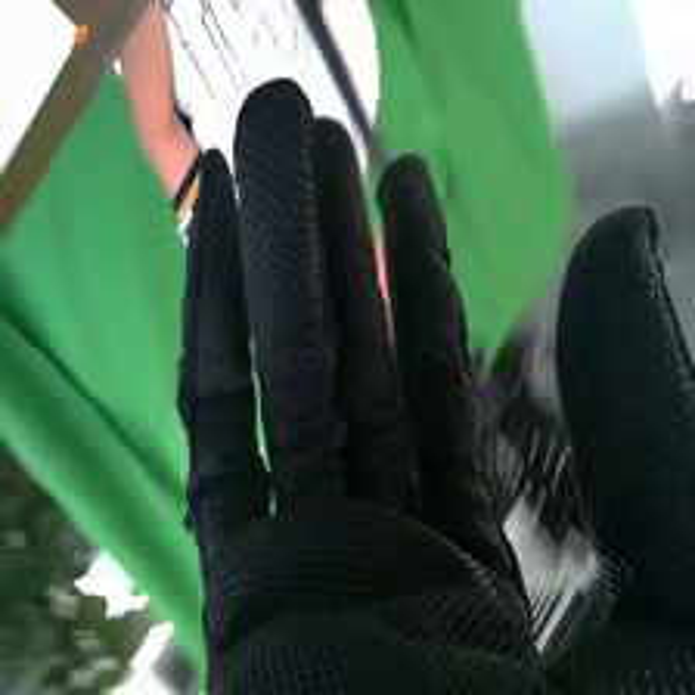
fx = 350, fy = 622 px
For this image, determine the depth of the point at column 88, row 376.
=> Roughly 115.5 cm.
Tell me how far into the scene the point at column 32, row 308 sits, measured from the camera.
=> It's roughly 110.0 cm from the lens.
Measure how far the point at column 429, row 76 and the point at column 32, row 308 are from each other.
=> Somewhere around 143.3 cm.
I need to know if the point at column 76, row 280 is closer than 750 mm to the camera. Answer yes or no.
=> no
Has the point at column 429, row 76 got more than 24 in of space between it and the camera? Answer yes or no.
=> yes
